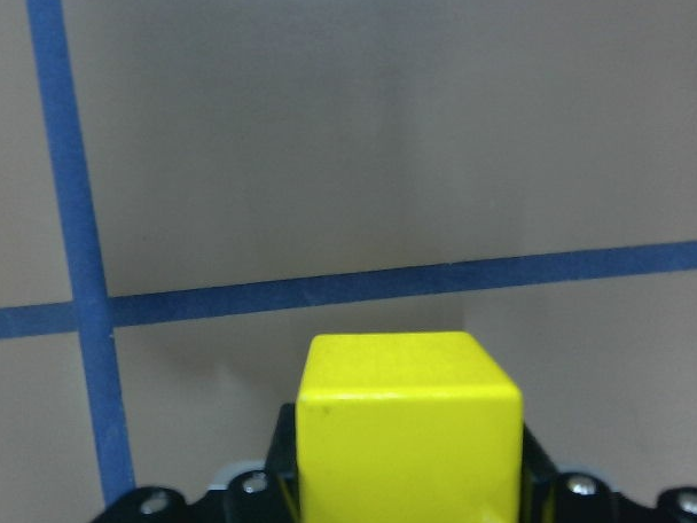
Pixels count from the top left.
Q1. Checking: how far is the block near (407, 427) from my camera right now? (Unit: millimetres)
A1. 124mm.

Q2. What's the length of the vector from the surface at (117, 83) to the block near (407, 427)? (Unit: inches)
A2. 5.4in.

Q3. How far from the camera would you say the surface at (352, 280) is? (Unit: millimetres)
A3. 181mm.

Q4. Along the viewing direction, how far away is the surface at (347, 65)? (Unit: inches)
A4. 6.8in.

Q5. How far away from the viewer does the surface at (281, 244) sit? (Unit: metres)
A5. 0.179m.

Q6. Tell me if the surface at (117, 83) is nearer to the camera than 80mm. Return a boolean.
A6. False

